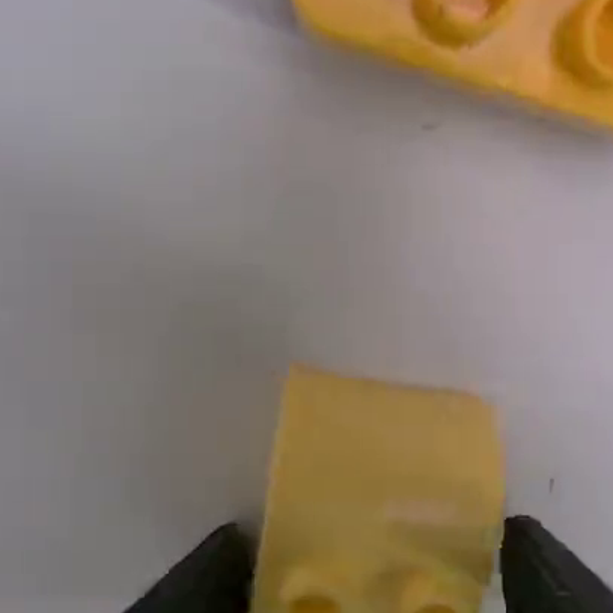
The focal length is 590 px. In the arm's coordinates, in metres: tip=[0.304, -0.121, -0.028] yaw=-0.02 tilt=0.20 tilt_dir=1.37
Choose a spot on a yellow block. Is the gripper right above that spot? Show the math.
Yellow block: pixel (383, 532)
Where the gripper would land: (377, 551)
Offset right in the image ≈ 0.000 m
Offset up in the image ≈ 0.014 m
Image right, in the arm's axes = (cos(yaw), sin(yaw)) = (cos(-0.02), sin(-0.02)) = (1.000, -0.020)
Image up, in the arm's axes = (-sin(yaw), cos(yaw)) = (0.020, 1.000)
Move = offset right × image right + offset up × image up = 0.000 × (1.000, -0.020) + 0.014 × (0.020, 1.000) = (0.000, 0.014) m
Goal = tip + move = (0.304, -0.121) + (0.000, 0.014) = (0.304, -0.107) m
Length of the move = √(0.000² + 0.014²) = 0.014 m
Lined up (within 0.02 m)? 0.014 < 0.02, so yes
